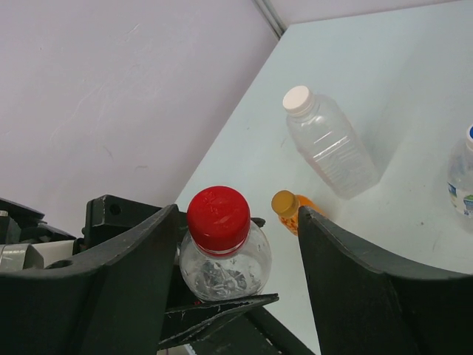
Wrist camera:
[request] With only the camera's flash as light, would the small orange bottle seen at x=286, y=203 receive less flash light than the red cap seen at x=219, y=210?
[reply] Yes
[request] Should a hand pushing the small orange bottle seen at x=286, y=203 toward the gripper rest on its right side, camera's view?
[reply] Yes
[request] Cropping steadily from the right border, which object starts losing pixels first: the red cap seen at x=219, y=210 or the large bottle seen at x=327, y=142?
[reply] The large bottle
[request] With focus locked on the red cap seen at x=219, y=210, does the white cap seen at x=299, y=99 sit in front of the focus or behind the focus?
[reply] Behind the focus
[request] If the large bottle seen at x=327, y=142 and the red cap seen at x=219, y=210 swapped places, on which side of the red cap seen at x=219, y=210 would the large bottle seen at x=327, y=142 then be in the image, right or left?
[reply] Left
